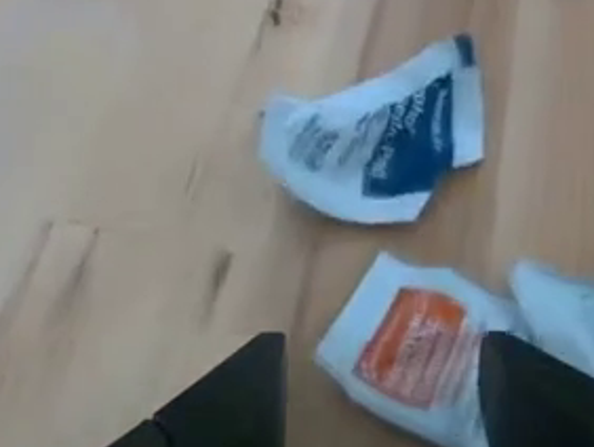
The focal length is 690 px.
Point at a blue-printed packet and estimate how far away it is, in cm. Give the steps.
Location: (375, 129)
Edges: (280, 182), (480, 111)
Span in the image = sqrt((480 - 280)^2 + (182 - 111)^2) = 212 px
Physical span ≈ 4.5 cm
Depth = focal length * physical span / span in the image = 690 * 4.5 / 212 = 14.6 cm
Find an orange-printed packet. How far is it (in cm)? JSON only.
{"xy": [409, 346], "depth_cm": 12.1}
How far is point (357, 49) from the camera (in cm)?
16.1
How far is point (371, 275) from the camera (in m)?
0.128
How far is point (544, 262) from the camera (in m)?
0.130
